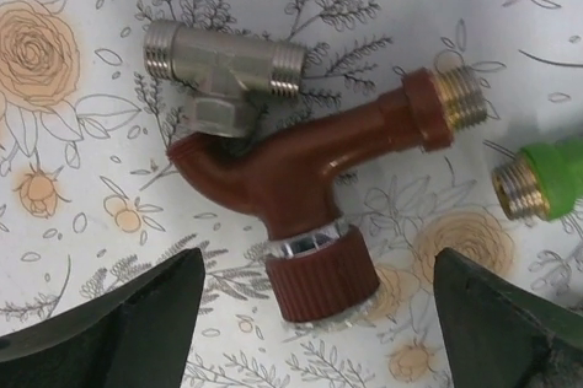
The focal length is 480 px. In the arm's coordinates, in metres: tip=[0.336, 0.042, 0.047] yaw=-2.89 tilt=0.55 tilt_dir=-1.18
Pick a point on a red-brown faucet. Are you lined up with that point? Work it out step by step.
Red-brown faucet: at (319, 262)
Where the gripper would land: (320, 245)
Offset right in the image: about 0.000 m
Offset up in the image: about -0.005 m
Image right, in the arm's axes = (cos(yaw), sin(yaw)) = (cos(-2.89), sin(-2.89)) = (-0.969, -0.249)
Image up, in the arm's axes = (-sin(yaw), cos(yaw)) = (0.249, -0.969)
Move = offset right * image right + offset up * image up = 0.000 * (-0.969, -0.249) + (-0.005) * (0.249, -0.969) = (-0.001, 0.005) m
Target = tip + move = (0.336, 0.042) + (-0.001, 0.005) = (0.335, 0.047) m
Distance to move = sqrt((-0.001)^2 + 0.005^2) = 0.005 m
Lined up (within 0.02 m)? 0.005 < 0.02, so yes
